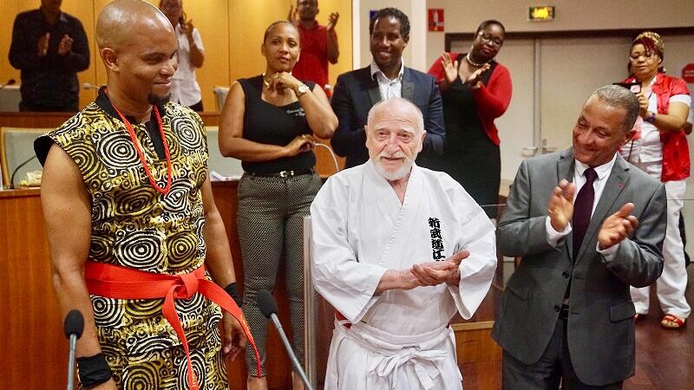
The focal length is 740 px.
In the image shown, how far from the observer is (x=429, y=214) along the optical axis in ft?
7.32

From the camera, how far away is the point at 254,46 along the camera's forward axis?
849 centimetres

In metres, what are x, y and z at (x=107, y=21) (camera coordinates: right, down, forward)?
(-0.56, -0.40, 1.72)

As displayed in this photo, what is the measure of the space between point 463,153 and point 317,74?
1.54 m

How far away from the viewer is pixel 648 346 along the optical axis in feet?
13.5

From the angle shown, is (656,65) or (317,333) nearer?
(317,333)

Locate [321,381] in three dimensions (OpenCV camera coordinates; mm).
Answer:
(-93, 681, 2697)

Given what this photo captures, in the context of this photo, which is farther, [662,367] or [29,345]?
[662,367]

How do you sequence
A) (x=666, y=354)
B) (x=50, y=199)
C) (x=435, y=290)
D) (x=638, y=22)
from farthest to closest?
(x=638, y=22), (x=666, y=354), (x=435, y=290), (x=50, y=199)

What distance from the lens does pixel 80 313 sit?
4.68 feet

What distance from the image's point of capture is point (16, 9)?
7531 mm

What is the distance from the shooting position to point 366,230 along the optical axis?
86.7 inches

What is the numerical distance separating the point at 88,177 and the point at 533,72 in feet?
21.2

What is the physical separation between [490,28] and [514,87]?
3947mm

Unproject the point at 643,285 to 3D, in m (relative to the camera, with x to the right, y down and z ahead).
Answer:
(0.89, 0.27, 2.22)

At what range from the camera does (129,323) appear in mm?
1737

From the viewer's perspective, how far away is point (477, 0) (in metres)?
7.32

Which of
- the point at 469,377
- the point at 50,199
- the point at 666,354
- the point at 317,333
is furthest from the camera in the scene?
the point at 666,354

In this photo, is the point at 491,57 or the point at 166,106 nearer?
the point at 166,106

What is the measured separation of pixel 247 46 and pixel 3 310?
5.98 meters

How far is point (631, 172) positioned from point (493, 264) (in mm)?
524

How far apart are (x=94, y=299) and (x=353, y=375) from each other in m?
0.80

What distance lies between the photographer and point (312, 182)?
318cm
